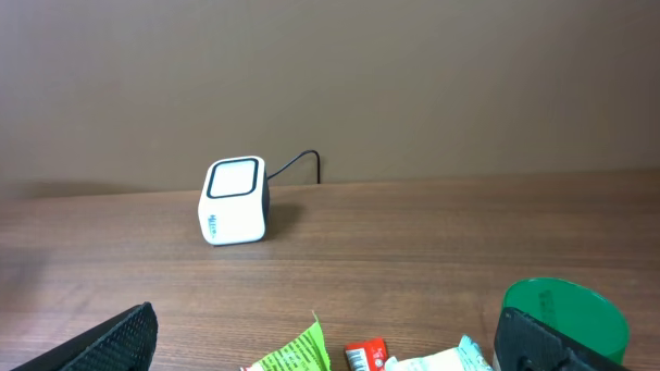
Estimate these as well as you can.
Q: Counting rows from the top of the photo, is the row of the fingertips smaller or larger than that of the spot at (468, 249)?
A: The row number is larger for the fingertips.
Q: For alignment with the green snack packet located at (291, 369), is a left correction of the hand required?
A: Yes
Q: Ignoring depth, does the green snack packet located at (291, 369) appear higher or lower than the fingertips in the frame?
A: In the frame, the green snack packet located at (291, 369) appears lower than the fingertips.
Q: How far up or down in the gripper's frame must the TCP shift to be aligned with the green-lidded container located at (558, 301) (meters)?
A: The gripper should go 0.083 meters down.
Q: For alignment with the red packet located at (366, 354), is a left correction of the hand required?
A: No
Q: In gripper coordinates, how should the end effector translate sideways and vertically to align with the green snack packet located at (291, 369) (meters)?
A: Aligning the claw with the green snack packet located at (291, 369) in the gripper's frame takes 0.027 meters left and 0.160 meters down.
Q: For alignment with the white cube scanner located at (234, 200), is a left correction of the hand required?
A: Yes
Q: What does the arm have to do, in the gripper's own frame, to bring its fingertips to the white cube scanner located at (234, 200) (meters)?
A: Move the gripper 0.128 meters left, 0.138 meters down and 0.363 meters forward.
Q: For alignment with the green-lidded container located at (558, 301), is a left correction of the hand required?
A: No
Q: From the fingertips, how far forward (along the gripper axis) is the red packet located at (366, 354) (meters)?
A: 0.145 meters along the approach axis.
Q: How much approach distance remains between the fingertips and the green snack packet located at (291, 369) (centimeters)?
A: Roughly 11.5 centimeters ahead of the tips.
